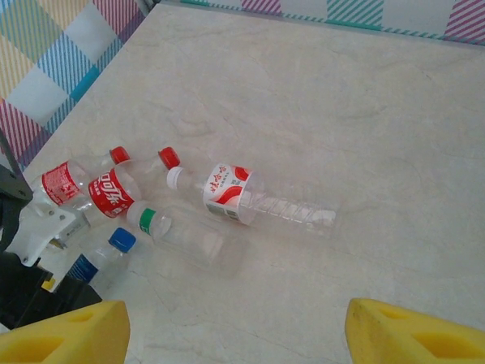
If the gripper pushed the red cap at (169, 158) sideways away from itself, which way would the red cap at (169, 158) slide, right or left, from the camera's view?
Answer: left
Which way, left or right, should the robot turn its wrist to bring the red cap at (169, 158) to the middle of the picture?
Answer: left
